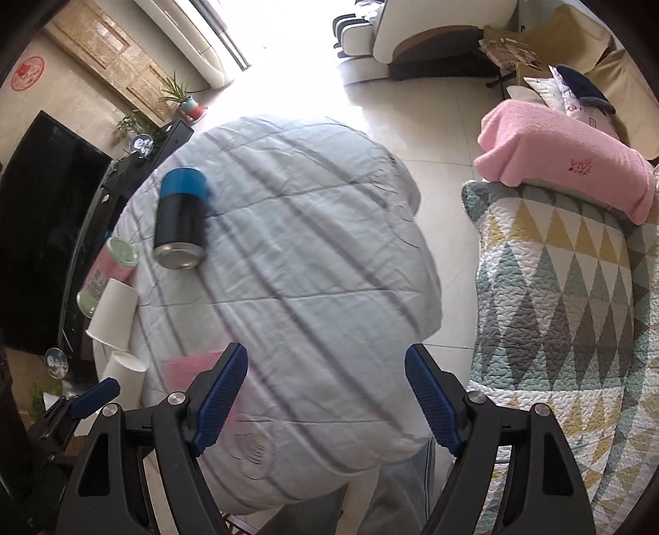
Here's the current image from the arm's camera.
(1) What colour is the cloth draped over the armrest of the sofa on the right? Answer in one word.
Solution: Pink
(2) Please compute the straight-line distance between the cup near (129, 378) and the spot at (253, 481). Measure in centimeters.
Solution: About 18.7 cm.
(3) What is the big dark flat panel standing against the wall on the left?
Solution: A television
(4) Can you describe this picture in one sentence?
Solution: Two black gripper jaws with blue pads reach toward a cloth-covered table holding a can and cups, in a living room with a television and a sofa under a patterned cover.
